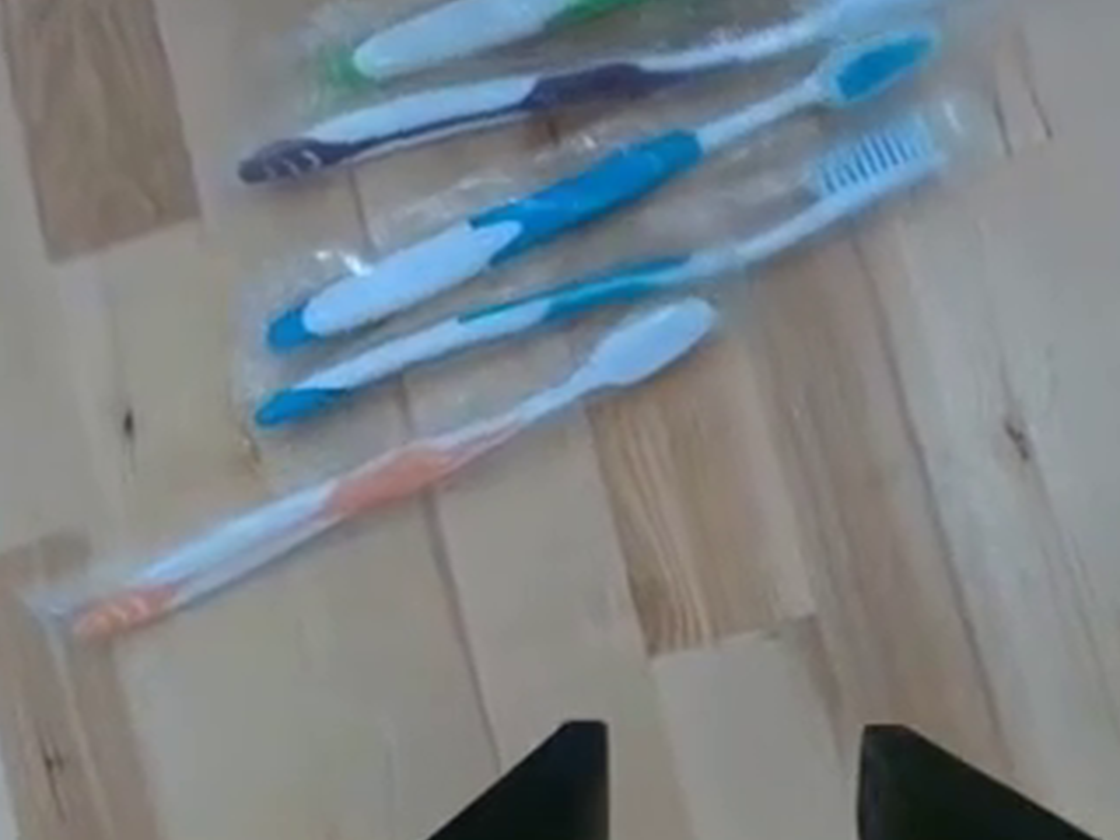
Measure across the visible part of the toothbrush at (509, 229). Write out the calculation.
Physical span ≈ 18.6 cm
Edges: (271, 338), (934, 37)
Apparent span = √((934 − 271)² + (338 − 37)²) = 728 px
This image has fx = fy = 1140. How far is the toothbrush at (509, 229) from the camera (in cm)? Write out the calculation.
Distance from the camera = focal length × physical span / apparent span = 1140 × 18.6 / 728 = 29.1 cm
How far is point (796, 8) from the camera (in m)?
0.29
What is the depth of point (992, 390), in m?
0.28
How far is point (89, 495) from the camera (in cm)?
30.7
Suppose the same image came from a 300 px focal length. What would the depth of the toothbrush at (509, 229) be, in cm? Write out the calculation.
Distance from the camera = focal length × physical span / apparent span = 300 × 18.6 / 728 = 7.7 cm
